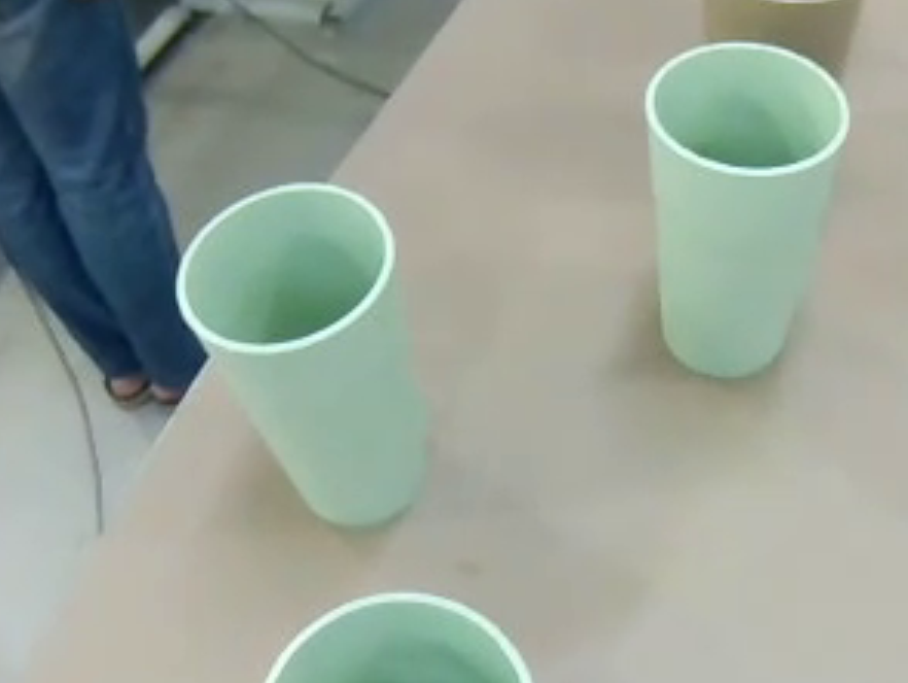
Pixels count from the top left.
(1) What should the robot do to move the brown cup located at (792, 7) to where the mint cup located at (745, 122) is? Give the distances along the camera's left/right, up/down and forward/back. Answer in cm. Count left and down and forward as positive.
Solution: [2.4, 5.8, 1.2]
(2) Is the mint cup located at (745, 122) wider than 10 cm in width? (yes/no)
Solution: no
